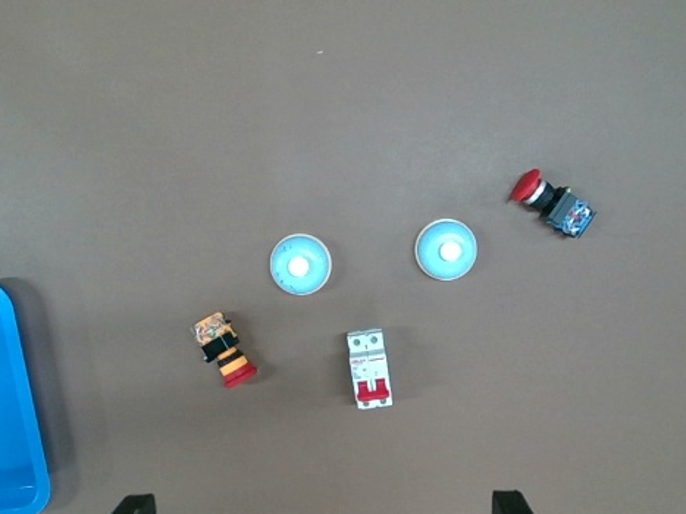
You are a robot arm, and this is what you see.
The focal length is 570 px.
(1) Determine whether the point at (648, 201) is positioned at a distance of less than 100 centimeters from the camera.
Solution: yes
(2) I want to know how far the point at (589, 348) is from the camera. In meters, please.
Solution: around 0.60 meters
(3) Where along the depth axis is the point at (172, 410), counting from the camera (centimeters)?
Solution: around 62 centimeters
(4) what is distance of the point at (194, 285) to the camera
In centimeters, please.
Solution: around 61 centimeters
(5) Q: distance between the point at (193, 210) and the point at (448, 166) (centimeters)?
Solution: around 27 centimeters
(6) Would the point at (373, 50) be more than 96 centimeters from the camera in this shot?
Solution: no
